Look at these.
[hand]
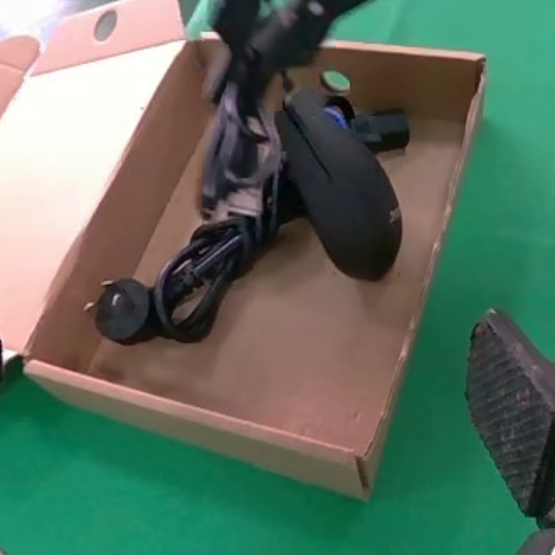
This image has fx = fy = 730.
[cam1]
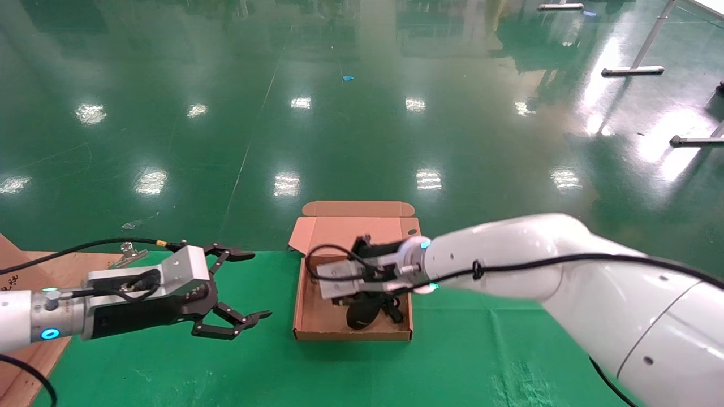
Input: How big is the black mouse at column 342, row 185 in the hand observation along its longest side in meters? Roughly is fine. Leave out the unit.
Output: 0.10
